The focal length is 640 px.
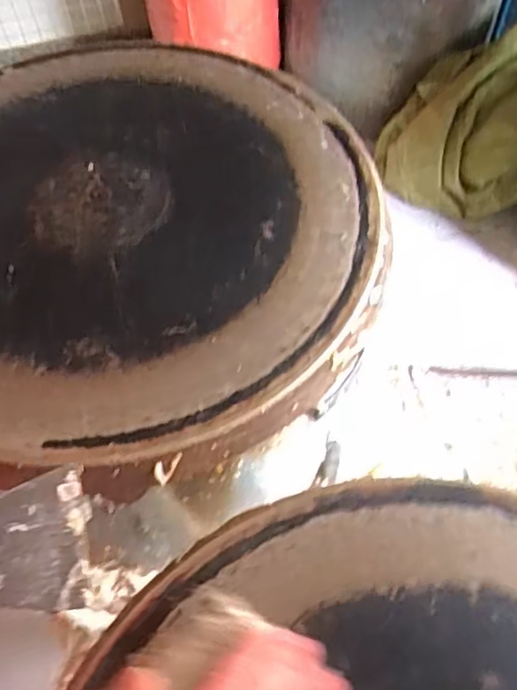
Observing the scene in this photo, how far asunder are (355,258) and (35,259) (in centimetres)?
31.7

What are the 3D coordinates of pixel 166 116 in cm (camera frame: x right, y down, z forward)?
(-10.4, -25.7, 74.3)

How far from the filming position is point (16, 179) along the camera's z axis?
76.3 centimetres

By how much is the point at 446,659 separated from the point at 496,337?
96.1 centimetres

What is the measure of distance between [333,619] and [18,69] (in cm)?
72.1

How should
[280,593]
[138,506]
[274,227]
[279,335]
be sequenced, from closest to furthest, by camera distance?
1. [280,593]
2. [279,335]
3. [274,227]
4. [138,506]

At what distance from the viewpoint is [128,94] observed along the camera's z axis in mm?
763

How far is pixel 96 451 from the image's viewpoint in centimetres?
54.2

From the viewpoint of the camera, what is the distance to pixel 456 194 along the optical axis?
4.620 ft

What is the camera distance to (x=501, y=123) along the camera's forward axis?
1.32 metres

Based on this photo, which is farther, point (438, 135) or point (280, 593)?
point (438, 135)

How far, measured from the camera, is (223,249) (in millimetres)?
637

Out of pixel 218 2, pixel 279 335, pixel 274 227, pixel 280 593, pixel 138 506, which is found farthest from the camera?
pixel 218 2

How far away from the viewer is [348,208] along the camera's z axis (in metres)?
0.67

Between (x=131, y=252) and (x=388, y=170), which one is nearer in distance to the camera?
(x=131, y=252)

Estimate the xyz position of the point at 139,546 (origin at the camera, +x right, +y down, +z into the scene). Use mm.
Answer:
(-157, 266, 831)

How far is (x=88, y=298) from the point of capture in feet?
2.04

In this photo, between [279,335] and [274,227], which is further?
[274,227]

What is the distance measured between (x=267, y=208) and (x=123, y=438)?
10.82 inches

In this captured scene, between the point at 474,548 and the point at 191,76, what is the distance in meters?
0.61

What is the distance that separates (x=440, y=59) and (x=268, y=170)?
2.872 feet

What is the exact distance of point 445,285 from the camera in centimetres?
133.6

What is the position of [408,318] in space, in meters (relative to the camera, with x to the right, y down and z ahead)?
(0.301, -0.053, 1.295)
